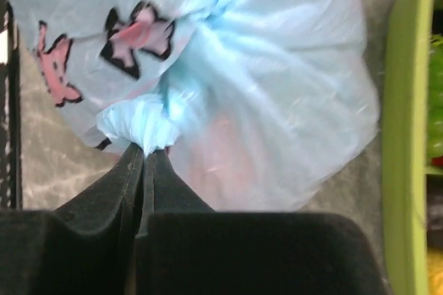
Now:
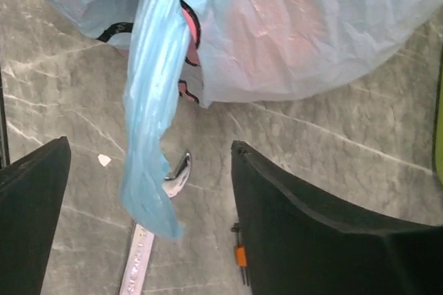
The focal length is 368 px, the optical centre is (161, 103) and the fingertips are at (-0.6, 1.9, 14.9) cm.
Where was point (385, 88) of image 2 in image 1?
[336, 207]
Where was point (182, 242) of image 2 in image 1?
out of view
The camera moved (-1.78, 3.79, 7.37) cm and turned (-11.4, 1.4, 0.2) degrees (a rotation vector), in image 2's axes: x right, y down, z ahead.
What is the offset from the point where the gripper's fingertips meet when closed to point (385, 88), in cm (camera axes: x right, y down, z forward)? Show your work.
Same point in image 1: (336, 207)
Lens distortion: small
Corrected for the turn = (336, 207) rotated by (11.4, -1.4, -0.2) degrees = (320, 130)
Shift in x = 320 - 385 = -65 px
Pixels from centre = 320 - 161 = 159 px
Depth = (focal length * move right - pixels from centre * move ahead) / shift = (368 * (-1.78) - 159 * 7.37) / (-65) = (-655.04 - 1171.83) / (-65) = -1826.87 / (-65) = 28.1 cm
Right of the camera ≈ 17.3 cm
Down from the camera ≈ -1.1 cm
Offset = (right, down, depth) - fingertips = (17.3, -1.1, 28.1) - (-0.6, 1.9, 14.9) = (17.9, -3.0, 13.2) cm
Is that point where the fingertips would close? no
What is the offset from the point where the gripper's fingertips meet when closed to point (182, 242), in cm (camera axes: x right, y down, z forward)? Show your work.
Same point in image 1: out of view, so can't triangulate
Depth ≈ 29.6 cm
Right of the camera = (x - centre x) * depth / focal length = (182 - 161) * 29.6 / 368 = 1.7 cm
Down from the camera = (y - centre y) * depth / focal length = (242 - 103) * 29.6 / 368 = 11.2 cm
Offset = (right, down, depth) - fingertips = (1.7, 11.2, 29.6) - (-0.6, 1.9, 14.9) = (2.3, 9.3, 14.7) cm
Is that point where the fingertips would close? no
